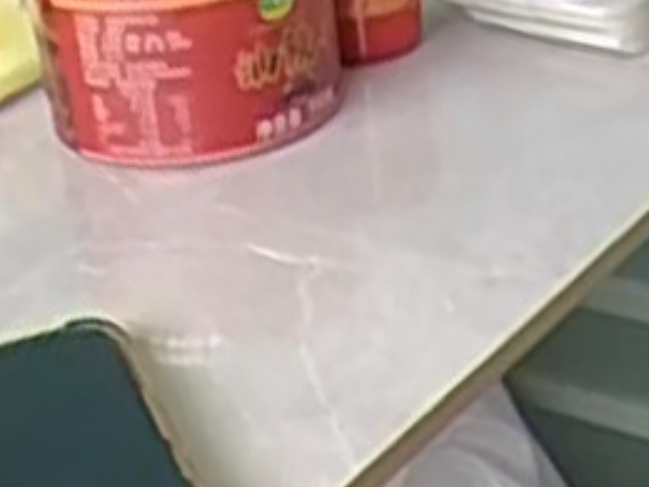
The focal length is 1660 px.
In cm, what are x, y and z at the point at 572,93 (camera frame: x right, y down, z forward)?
(8.7, -5.2, 57.5)

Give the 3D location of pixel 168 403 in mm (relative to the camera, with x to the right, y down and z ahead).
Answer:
(-37, 38, 397)

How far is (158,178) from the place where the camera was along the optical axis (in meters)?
0.532

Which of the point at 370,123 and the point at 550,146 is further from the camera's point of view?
the point at 370,123

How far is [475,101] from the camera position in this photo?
581mm

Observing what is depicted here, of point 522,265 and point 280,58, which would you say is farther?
point 280,58

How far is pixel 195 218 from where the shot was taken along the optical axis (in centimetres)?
49.9

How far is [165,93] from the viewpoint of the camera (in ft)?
1.717

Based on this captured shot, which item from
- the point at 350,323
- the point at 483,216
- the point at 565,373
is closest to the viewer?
the point at 350,323

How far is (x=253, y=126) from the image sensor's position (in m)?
0.535

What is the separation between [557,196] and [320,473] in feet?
0.476

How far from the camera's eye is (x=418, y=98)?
585mm

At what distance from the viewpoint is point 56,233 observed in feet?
1.645

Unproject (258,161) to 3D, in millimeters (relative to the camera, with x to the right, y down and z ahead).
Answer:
(-21, -26, 533)

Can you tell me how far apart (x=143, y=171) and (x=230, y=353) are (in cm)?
12.4

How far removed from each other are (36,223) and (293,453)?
15.7 cm

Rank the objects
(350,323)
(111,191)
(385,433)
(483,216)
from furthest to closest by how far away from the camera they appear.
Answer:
1. (111,191)
2. (483,216)
3. (350,323)
4. (385,433)

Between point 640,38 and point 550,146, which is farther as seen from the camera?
point 640,38

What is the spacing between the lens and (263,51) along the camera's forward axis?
0.527m

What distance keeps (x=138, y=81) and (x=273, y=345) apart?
0.130m

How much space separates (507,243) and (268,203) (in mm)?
82

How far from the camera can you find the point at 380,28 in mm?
599

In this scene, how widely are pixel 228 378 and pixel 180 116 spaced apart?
0.135 metres
